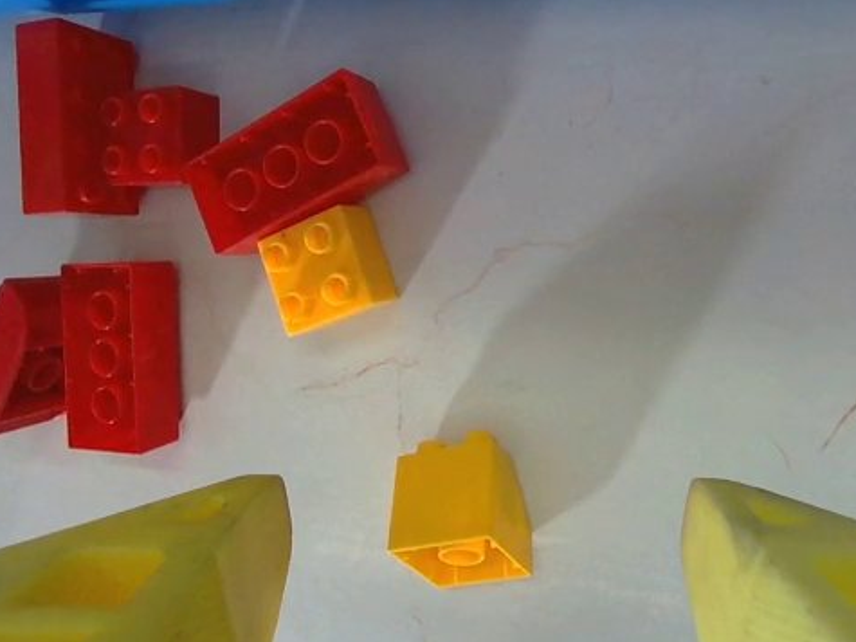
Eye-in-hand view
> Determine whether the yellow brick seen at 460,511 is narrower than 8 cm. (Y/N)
Y
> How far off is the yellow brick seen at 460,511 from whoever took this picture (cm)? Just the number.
19.2
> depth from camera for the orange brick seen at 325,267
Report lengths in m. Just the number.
0.211
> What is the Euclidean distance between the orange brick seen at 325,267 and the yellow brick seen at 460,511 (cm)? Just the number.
8.0
